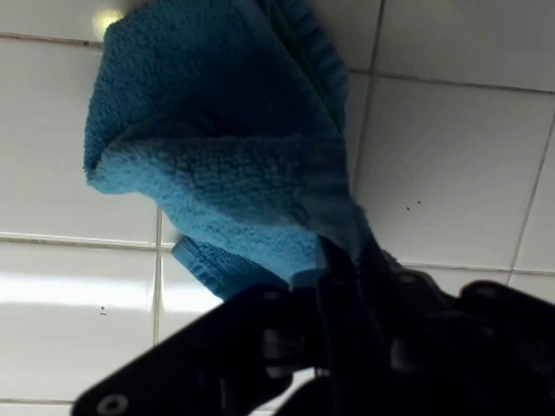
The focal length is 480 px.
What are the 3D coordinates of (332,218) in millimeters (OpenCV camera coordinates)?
(17, 3, 150)

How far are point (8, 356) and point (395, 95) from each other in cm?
28.2

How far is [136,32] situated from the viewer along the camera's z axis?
0.709 feet

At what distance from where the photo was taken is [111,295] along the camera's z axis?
288 mm

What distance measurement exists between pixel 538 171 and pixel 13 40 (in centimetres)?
29.7

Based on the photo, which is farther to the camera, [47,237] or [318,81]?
[47,237]

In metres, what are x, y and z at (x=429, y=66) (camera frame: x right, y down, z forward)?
(0.082, -0.076, 0.260)

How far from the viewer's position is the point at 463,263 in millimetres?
301

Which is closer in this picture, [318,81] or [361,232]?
[361,232]

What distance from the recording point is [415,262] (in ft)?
0.979

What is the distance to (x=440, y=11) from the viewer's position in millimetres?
251

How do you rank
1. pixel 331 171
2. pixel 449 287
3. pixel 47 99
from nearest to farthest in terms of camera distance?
pixel 331 171, pixel 47 99, pixel 449 287

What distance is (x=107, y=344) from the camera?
29.8 cm

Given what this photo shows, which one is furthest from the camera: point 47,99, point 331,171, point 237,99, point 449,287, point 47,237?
point 449,287

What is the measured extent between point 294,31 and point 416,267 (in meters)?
0.160

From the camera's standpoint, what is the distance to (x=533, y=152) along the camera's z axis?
0.281 metres

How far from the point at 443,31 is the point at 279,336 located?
0.204 meters

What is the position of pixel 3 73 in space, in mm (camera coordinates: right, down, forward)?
(-141, -69, 241)

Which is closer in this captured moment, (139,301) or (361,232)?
(361,232)

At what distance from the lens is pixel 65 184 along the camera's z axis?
26.3 cm

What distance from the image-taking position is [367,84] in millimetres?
260

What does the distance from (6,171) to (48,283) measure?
70mm

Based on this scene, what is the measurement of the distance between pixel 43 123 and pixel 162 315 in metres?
0.132
